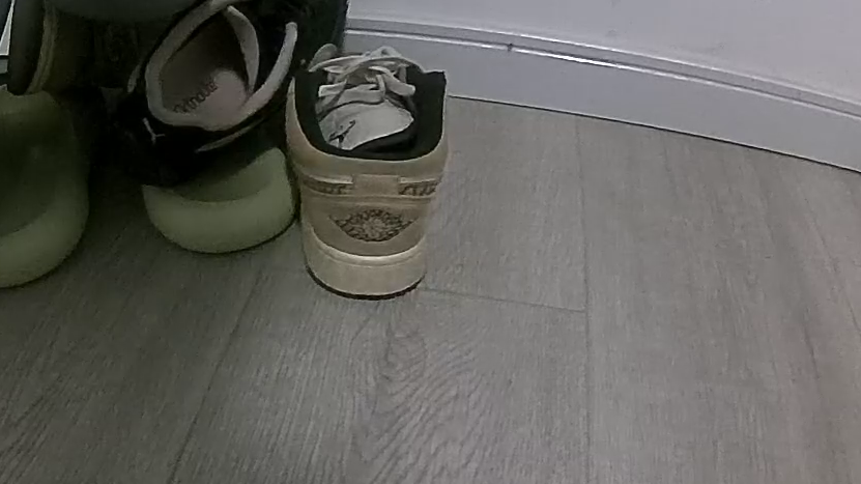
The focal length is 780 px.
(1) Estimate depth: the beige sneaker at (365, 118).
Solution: 44.6 centimetres.
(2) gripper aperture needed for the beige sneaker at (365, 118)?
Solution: 8.1 centimetres.
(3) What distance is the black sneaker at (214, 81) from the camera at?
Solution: 46.2 centimetres.
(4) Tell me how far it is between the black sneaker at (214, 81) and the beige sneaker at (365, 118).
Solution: 9.9 centimetres.
